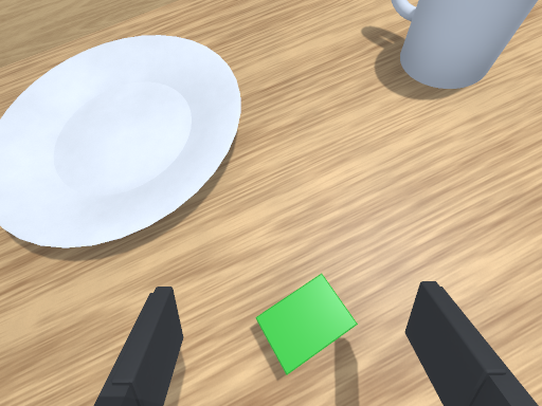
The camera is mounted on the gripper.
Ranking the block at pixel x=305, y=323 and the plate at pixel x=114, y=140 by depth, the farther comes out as the plate.
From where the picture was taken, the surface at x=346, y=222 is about 18.2 cm away.
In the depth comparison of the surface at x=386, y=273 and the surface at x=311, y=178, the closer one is the surface at x=386, y=273.
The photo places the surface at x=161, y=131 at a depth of 22.9 cm.
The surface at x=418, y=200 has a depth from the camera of 18.3 cm.
